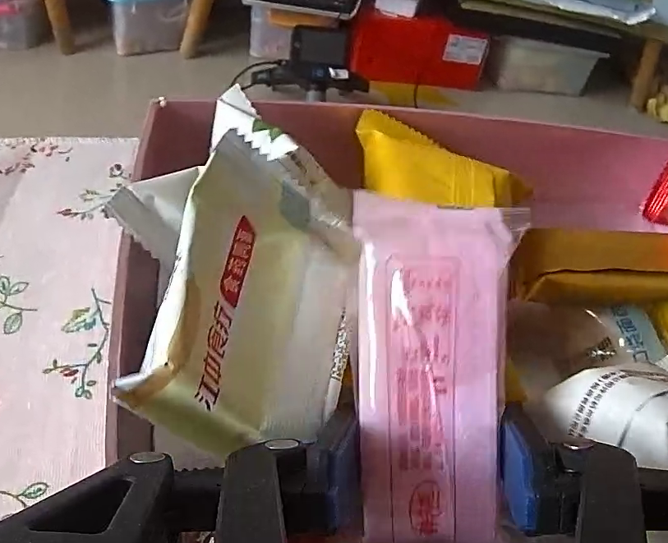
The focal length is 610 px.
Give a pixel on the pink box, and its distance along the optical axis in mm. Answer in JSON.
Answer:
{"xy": [140, 162], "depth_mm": 195}

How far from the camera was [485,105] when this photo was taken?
1010mm

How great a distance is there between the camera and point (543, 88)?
107.1 cm

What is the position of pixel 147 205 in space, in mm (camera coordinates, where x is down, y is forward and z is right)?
(-18, 168, -53)

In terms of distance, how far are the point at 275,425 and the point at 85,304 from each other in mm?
109

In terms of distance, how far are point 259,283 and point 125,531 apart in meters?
0.090

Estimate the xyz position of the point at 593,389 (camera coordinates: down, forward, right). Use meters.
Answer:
(0.030, 0.142, 0.064)

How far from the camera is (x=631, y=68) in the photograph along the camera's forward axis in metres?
1.103

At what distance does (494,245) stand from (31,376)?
0.504 ft

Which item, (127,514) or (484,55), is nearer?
(127,514)

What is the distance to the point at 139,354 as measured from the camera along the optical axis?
15.1 centimetres

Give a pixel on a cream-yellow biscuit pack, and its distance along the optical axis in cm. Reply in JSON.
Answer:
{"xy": [241, 310], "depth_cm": 15.1}

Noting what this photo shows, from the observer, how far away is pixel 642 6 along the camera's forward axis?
0.894 meters

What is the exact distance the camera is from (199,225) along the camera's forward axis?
15.3 cm

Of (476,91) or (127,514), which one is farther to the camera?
(476,91)

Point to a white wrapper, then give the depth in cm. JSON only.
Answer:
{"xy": [638, 408], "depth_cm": 12.9}

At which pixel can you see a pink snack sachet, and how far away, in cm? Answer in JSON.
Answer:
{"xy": [431, 360], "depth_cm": 13.2}

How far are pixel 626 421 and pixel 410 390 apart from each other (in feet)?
0.173

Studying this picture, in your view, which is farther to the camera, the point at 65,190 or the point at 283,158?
the point at 65,190

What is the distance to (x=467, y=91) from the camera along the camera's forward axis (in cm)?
103.0

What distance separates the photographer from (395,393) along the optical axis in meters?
0.131
